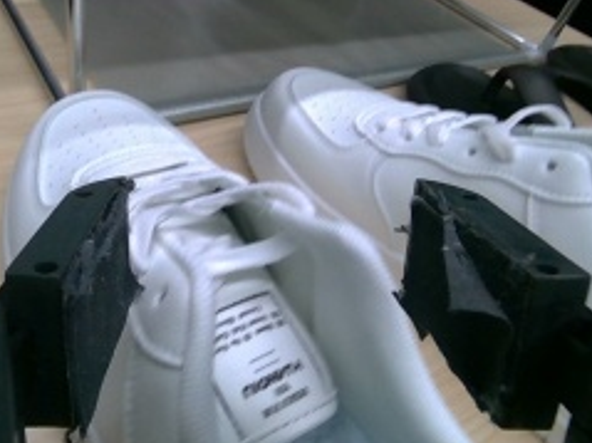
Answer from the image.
Compare the depth of the point at <172, 387> and the point at <296, 417>; which is closer to the camera?
A. the point at <296, 417>
B. the point at <172, 387>
B.

depth from camera for the point at <139, 231>
A. 23 cm
B. 9 cm
C. 15 cm
D. 6 cm
C.

How far apart are the point at <538, 419> and the point at <172, 387> in real space, point to point?
A. 5 cm
B. 8 cm
B.

how far is the point at <464, 23> from the point at <139, 231> in real life
A. 108 cm
B. 55 cm
C. 209 cm
D. 28 cm
B.

Is the point at <464, 23> farther from the camera than the point at <538, 419>, or is it the other way around?
A. the point at <538, 419>
B. the point at <464, 23>
B.

Work out how far the point at <38, 154> is from the camera's viewpoint.
A. 22 cm
B. 12 cm
C. 7 cm
D. 39 cm
A.

what depth is the point at <204, 110> at
A. 35 cm
B. 18 cm
A.

